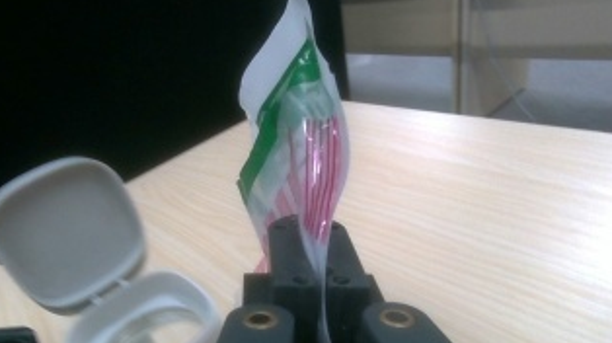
the lid at pixel (61, 221)/the green strip farther from lens	the lid
width of the lid at pixel (61, 221) in scene	72 millimetres
